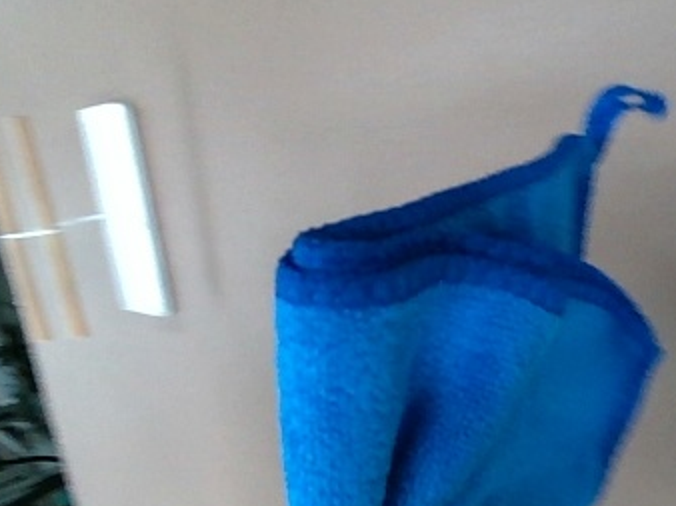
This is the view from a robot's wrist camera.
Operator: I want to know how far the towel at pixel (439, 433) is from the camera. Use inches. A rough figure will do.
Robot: 5
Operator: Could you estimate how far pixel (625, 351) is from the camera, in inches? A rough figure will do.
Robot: 5
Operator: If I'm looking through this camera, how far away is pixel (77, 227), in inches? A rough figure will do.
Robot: 43
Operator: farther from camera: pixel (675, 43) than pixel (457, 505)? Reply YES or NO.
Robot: YES.
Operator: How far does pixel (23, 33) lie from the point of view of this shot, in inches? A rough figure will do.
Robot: 43
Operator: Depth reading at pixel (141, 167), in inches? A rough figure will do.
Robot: 35
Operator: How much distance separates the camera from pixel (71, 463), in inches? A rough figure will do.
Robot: 56
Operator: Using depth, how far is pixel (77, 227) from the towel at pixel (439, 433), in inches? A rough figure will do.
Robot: 41
